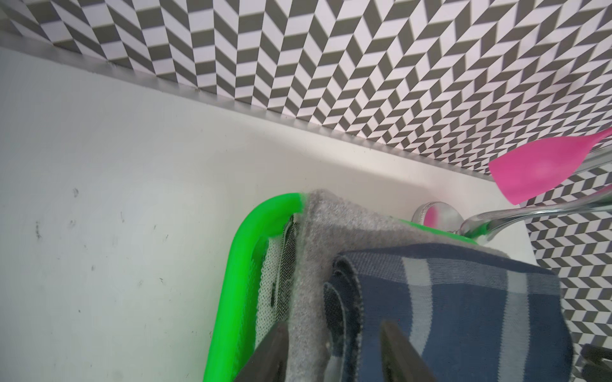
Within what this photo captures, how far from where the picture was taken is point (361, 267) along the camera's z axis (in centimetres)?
16.1

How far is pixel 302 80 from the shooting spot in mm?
317

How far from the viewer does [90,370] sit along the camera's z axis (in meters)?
0.196

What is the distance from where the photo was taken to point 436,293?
0.189 metres

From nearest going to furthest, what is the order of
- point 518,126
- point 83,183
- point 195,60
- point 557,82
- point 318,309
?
point 318,309
point 83,183
point 195,60
point 557,82
point 518,126

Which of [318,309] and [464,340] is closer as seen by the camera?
[318,309]

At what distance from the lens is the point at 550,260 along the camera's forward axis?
591 mm

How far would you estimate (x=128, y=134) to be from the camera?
0.905 feet

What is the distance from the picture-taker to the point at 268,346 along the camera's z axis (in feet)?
0.241

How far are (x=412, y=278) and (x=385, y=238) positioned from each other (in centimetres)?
3.8

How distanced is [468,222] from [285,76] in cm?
37.9

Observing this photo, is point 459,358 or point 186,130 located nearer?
point 459,358

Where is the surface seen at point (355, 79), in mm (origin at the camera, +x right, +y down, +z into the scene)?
(63, -163, 319)

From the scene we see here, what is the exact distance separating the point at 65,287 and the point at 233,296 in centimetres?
17.6

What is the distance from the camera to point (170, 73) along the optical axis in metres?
0.295

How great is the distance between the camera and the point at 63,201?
0.755ft

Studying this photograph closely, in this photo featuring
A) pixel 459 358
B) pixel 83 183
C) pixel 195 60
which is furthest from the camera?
pixel 195 60

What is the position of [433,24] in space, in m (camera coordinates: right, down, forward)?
(0.142, -0.190, 0.252)

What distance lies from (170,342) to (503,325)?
351 millimetres

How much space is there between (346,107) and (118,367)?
42.0 cm

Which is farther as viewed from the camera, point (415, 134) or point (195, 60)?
point (415, 134)

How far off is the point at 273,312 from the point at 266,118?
0.931 feet

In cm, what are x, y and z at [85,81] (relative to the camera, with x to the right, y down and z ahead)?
(-30.0, -14.1, 28.1)
